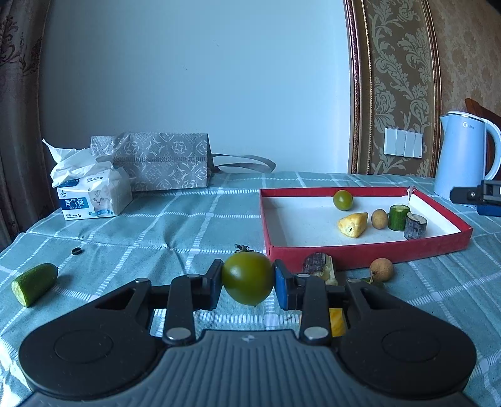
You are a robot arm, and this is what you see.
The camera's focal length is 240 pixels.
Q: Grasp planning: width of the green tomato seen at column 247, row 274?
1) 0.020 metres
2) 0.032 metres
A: 2) 0.032 metres
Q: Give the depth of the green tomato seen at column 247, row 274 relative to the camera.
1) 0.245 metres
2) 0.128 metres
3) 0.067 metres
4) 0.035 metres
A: 2) 0.128 metres
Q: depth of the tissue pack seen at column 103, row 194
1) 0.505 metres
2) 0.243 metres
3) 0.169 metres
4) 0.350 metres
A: 4) 0.350 metres
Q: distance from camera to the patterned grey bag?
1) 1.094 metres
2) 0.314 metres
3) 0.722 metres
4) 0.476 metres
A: 4) 0.476 metres
